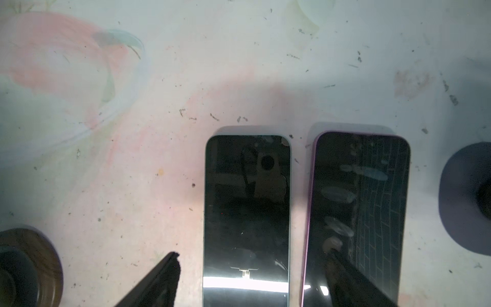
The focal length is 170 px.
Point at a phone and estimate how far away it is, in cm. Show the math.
Pixel: (246, 257)
Opposite edges: (203, 220), (289, 221)
Size in pixels = sqrt((289 - 203)**2 + (221 - 220)**2) = 86 px
True size ~ 7.1 cm
Depth = focal length * true size / size in pixels = 170 * 7.1 / 86 = 14.0 cm
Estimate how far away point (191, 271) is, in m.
0.15
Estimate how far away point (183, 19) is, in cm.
16.1
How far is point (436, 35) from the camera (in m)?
0.14
